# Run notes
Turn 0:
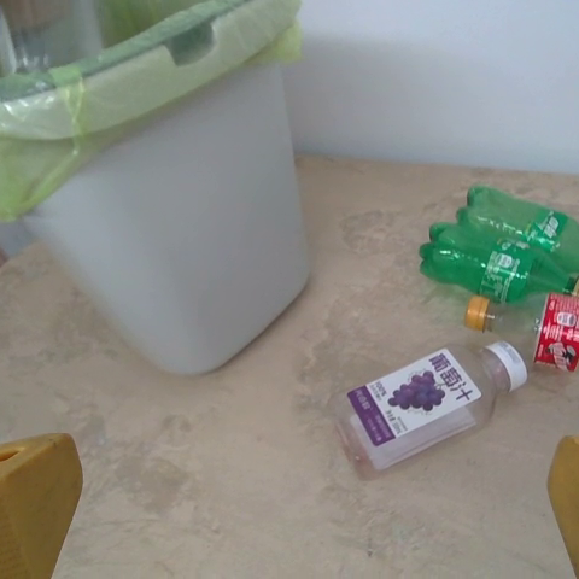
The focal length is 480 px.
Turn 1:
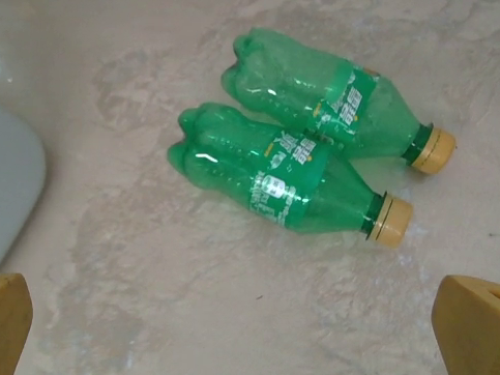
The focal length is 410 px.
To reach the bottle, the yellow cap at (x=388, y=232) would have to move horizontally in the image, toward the left.
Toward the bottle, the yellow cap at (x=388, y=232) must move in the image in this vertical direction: up.
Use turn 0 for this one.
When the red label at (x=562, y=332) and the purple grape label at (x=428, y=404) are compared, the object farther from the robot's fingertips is the red label.
